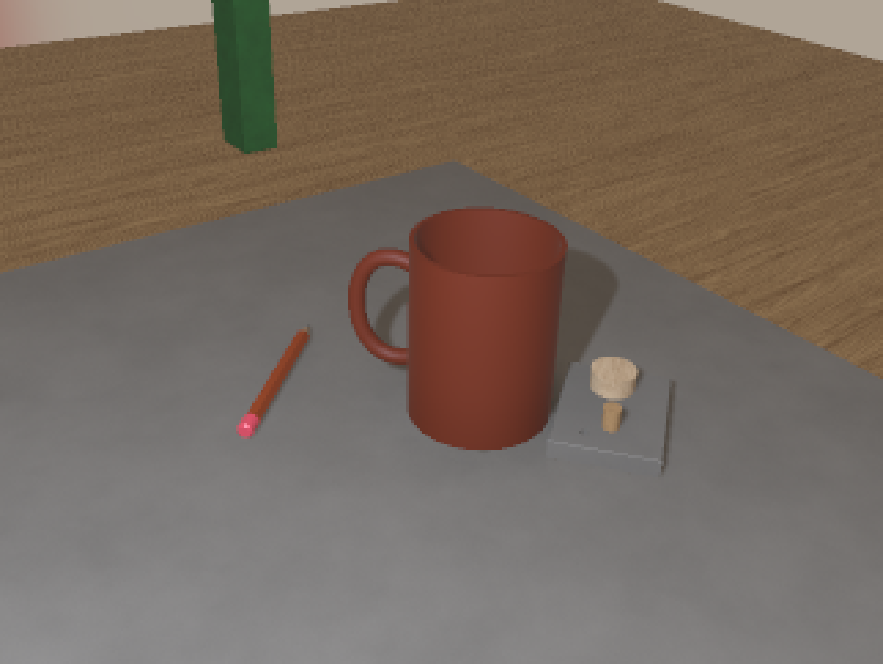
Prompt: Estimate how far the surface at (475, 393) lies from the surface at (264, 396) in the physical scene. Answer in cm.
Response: 12.6 cm

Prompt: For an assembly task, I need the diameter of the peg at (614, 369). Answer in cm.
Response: 2.7 cm

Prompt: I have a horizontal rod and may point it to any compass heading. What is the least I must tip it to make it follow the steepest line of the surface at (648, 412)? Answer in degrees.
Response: 0°

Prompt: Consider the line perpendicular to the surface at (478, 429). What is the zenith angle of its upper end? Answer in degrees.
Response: 90°

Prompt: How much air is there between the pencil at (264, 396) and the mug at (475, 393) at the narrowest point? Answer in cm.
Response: 5.2 cm

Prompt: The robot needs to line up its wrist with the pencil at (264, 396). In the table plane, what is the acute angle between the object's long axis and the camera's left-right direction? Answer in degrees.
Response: 79°

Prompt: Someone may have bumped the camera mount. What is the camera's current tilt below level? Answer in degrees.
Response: 32°

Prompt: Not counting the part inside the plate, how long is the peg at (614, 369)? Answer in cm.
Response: 1.2 cm

